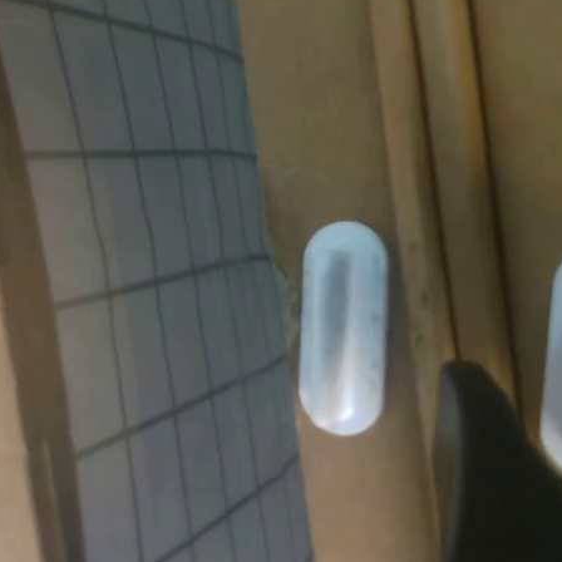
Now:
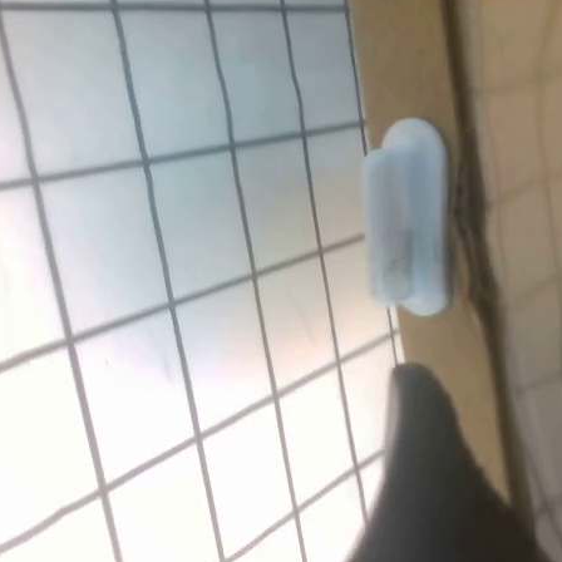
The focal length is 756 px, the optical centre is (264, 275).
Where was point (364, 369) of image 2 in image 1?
out of view
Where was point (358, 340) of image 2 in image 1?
out of view
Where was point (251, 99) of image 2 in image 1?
out of view
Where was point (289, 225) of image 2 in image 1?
out of view
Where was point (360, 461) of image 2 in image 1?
out of view
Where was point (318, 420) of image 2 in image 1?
out of view
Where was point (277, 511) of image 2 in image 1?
out of view
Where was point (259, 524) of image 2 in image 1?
out of view
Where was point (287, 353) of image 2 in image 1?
out of view
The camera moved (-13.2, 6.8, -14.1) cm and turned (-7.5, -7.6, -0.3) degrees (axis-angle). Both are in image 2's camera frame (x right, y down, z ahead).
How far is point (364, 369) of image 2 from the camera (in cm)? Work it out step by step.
Same point in image 1: out of view, so can't triangulate
Estimated depth ≈ 33.9 cm
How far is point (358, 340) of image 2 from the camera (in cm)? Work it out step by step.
Same point in image 1: out of view, so can't triangulate
Estimated depth ≈ 33.4 cm
